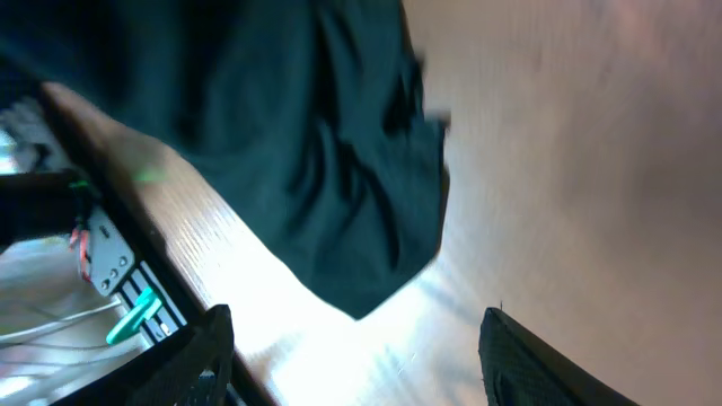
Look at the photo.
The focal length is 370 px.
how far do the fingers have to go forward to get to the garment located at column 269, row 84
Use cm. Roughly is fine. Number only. 22
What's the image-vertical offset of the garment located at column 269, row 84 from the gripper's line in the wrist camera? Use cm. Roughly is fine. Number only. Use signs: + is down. -4
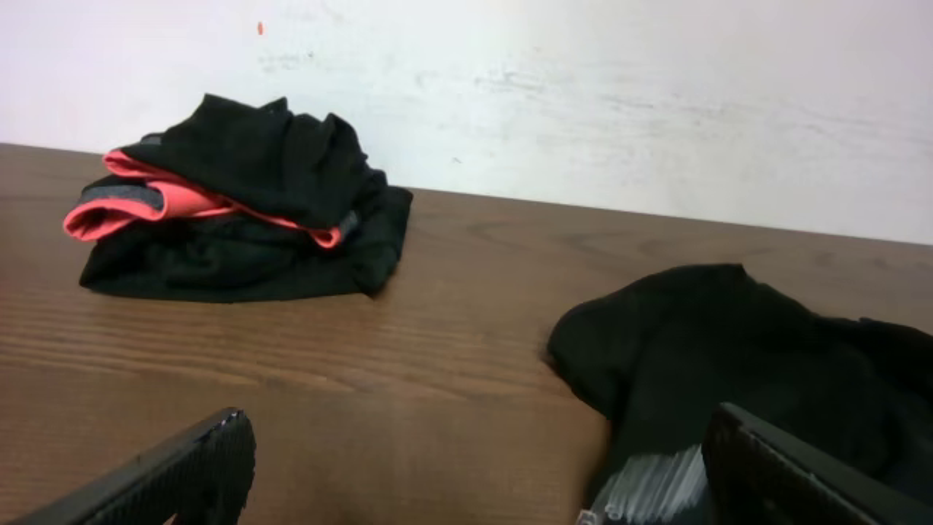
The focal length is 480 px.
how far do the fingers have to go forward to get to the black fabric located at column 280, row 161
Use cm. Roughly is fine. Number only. 30
